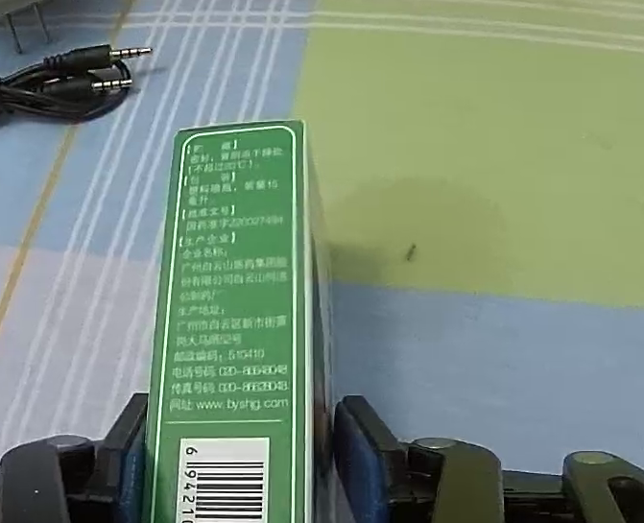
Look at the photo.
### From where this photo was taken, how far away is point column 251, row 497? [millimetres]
104 mm

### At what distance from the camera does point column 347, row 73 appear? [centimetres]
23.4 cm

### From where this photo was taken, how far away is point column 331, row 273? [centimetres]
20.1 cm

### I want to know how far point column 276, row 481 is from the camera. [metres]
0.105 m

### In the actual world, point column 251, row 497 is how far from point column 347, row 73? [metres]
0.164 m

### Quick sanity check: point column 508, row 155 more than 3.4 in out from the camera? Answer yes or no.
Yes

